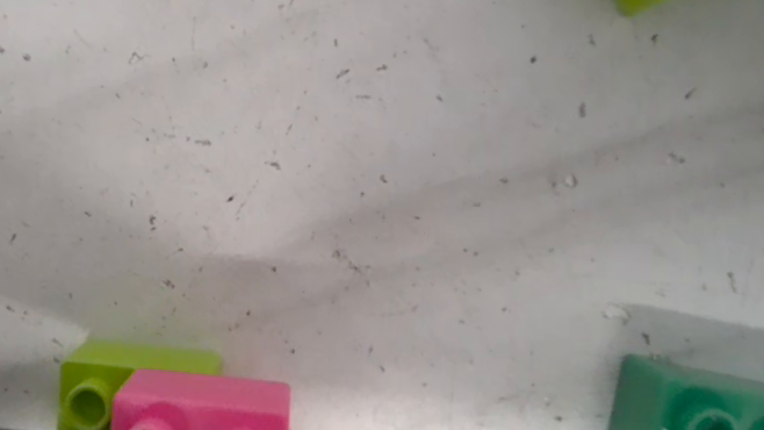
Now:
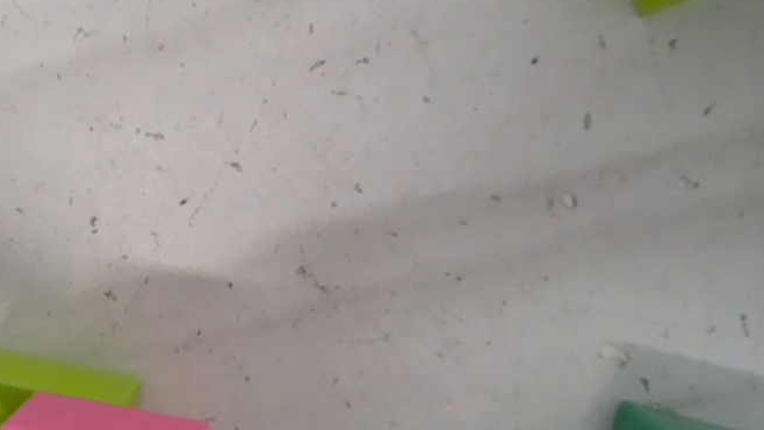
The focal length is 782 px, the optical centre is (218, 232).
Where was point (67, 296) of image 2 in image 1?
[132, 287]
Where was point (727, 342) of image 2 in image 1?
[717, 298]
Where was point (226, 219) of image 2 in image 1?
[268, 211]
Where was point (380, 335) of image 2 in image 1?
[408, 307]
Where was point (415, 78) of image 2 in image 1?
[428, 80]
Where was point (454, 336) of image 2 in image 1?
[474, 304]
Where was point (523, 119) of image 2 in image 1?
[525, 111]
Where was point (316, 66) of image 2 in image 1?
[341, 75]
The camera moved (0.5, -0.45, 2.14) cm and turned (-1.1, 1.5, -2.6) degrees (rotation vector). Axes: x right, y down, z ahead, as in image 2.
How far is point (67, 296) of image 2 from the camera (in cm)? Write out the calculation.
Match in image 1: (132, 287)
Lens distortion: small
With the camera's turn undone = (132, 287) rotated by (1.1, -1.5, 2.6) degrees = (109, 268)
Disparity in x = 109 - 67 = 42 px
Pixels from centre = 109 - 218 = -109 px
Depth = (focal length · move right - pixels from centre · move ahead) / disparity = (782 · 0.5 - (-109) · 2.14) / 42 = (391 - (-233.26)) / 42 = 624.26 / 42 = 14.9 cm
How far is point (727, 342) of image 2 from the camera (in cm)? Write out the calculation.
Match in image 1: (717, 298)
Lens distortion: small
With the camera's turn undone = (717, 298) rotated by (1.1, -1.5, 2.6) degrees = (685, 304)
Disparity in x = 685 - 727 = -42 px
Pixels from centre = 685 - 218 = 467 px
Depth = (focal length · move right - pixels from centre · move ahead) / disparity = (782 · 0.5 - 467 · 2.14) / (-42) = (391 - 999.38) / (-42) = -608.38 / (-42) = 14.5 cm
